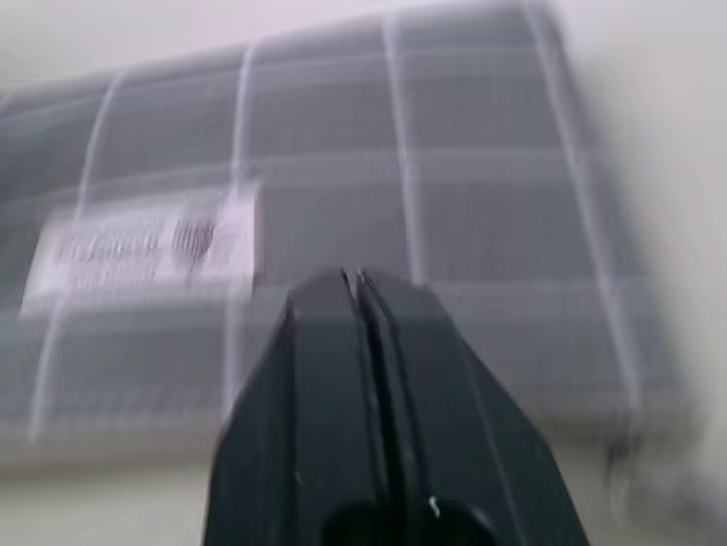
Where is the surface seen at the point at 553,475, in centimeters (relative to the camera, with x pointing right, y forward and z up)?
(1.7, 6.4, -1.8)

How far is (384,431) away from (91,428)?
8.2cm

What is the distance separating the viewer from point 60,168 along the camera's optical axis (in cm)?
16.7

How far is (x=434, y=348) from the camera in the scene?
0.236ft

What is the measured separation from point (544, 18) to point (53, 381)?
0.494ft

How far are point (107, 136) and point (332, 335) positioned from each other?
124 millimetres

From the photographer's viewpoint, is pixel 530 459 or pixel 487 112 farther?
pixel 487 112

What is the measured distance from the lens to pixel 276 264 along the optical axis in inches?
5.72

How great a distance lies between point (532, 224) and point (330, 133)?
0.051 metres

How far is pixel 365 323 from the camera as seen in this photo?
7.8 cm

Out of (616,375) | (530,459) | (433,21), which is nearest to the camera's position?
(530,459)

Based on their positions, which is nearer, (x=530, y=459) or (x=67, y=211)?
(x=530, y=459)

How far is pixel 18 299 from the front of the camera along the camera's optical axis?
5.71 inches

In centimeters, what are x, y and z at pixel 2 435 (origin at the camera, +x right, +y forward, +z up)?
(-6.9, 12.7, -3.1)

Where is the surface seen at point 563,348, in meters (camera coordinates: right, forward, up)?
(0.036, 0.131, -0.014)

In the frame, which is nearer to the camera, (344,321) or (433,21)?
(344,321)

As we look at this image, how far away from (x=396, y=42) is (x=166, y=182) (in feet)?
0.230

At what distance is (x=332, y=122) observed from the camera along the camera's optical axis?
0.166 metres

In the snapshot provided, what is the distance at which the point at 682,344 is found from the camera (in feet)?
0.465

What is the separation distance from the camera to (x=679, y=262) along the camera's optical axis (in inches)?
6.24

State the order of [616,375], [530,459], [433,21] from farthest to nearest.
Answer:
1. [433,21]
2. [616,375]
3. [530,459]

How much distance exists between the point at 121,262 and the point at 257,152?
0.041 metres

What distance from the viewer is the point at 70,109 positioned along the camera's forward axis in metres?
0.178
